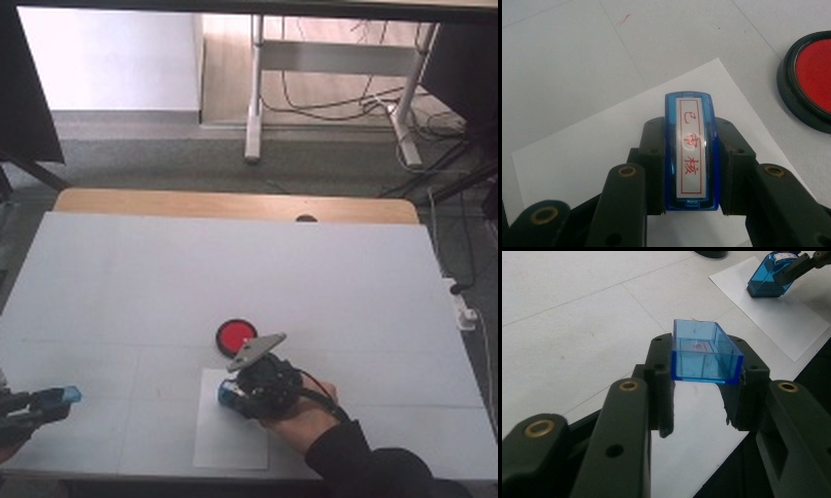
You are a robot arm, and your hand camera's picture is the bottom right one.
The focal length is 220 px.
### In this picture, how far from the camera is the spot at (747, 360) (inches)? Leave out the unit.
3.7

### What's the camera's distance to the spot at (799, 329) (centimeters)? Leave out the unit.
27.8

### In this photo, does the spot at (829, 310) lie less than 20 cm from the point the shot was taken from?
No.

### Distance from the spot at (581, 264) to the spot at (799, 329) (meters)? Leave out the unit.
0.272

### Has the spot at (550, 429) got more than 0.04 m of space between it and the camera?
Yes.

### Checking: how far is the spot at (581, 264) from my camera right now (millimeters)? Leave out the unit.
243

